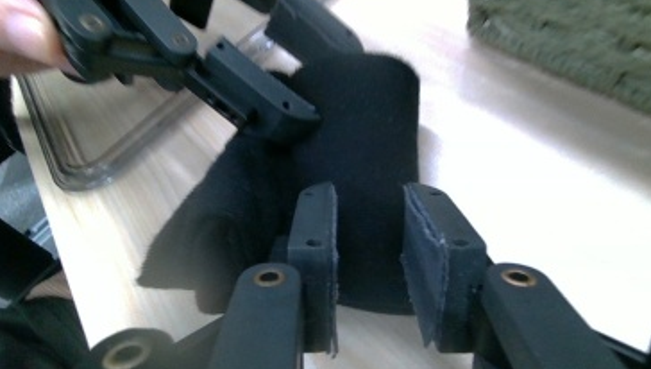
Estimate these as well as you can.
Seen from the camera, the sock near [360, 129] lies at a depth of 110 mm.
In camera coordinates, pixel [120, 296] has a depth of 161 mm.
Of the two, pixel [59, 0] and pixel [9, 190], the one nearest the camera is pixel [59, 0].
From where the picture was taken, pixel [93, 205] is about 195 mm away.
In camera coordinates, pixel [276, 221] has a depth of 108 mm.
